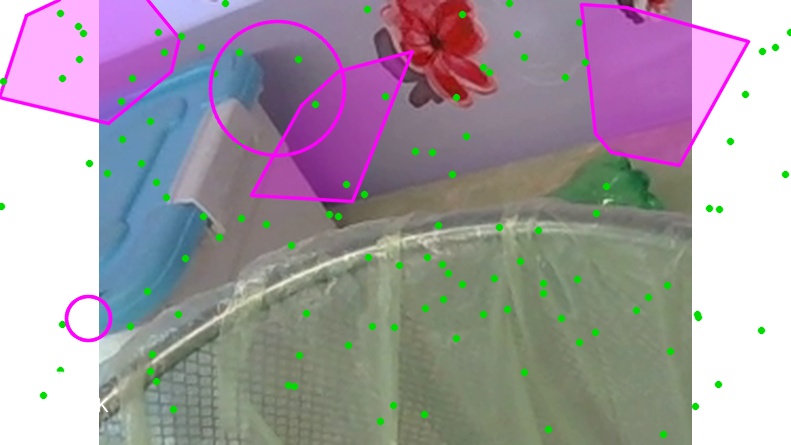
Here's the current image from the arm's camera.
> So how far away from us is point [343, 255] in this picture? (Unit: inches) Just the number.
8.4
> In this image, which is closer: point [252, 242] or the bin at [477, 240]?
bin at [477, 240]
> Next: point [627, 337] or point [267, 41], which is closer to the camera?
point [627, 337]
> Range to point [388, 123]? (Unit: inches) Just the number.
27.6
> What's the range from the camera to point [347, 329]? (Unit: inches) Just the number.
8.7
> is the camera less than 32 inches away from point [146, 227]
Yes.
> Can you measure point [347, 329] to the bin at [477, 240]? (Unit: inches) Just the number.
1.9
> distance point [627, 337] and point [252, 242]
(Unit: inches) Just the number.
15.7
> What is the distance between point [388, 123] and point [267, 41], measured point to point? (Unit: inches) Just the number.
4.4
